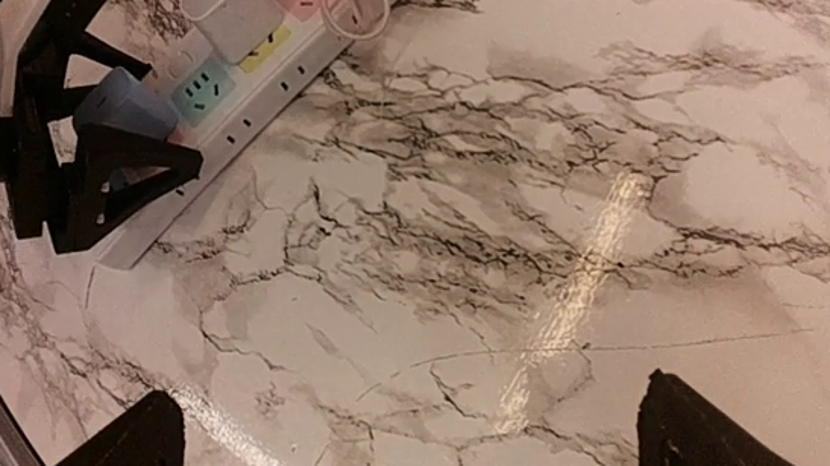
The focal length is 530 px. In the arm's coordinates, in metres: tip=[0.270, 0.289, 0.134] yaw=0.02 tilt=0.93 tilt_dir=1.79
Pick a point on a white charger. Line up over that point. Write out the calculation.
White charger: at (232, 8)
Where the gripper would land: (481, 409)
Gap right in the image ~ -0.106 m
Gap up in the image ~ 0.189 m
Image right, in the arm's axes = (cos(yaw), sin(yaw)) = (cos(0.02), sin(0.02)) = (1.000, 0.020)
Image up, in the arm's axes = (-sin(yaw), cos(yaw)) = (-0.020, 1.000)
Move = gap right * image right + gap up * image up = -0.106 * (1.000, 0.020) + 0.189 * (-0.020, 1.000) = (-0.110, 0.187) m
Target = tip + move = (0.270, 0.289) + (-0.110, 0.187) = (0.160, 0.476) m
Distance to move = sqrt((-0.110)**2 + 0.187**2) = 0.217 m
Lined up before moving (within 0.02 m)? 0.217 >= 0.02, so no
